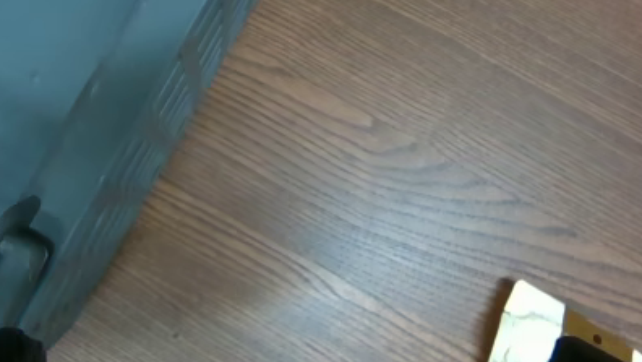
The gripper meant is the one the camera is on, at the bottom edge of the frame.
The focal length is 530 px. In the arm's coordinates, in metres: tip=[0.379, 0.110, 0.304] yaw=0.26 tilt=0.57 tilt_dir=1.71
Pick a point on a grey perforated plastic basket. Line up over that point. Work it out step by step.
Grey perforated plastic basket: at (8, 15)
Going straight down, the gripper lands at: (257, 262)
Gap right in the image: about -0.190 m
Gap up in the image: about 0.183 m
Image right, in the arm's axes = (cos(yaw), sin(yaw)) = (cos(0.26), sin(0.26)) = (0.966, 0.257)
Image up, in the arm's axes = (-sin(yaw), cos(yaw)) = (-0.257, 0.966)
Move = gap right * image right + gap up * image up = -0.190 * (0.966, 0.257) + 0.183 * (-0.257, 0.966) = (-0.231, 0.128) m
Goal = tip + move = (0.379, 0.110) + (-0.231, 0.128) = (0.148, 0.238) m
Length of the move = sqrt((-0.231)^2 + 0.128^2) = 0.264 m
Lined up before the move (within 0.02 m)? 0.264 >= 0.02, so no
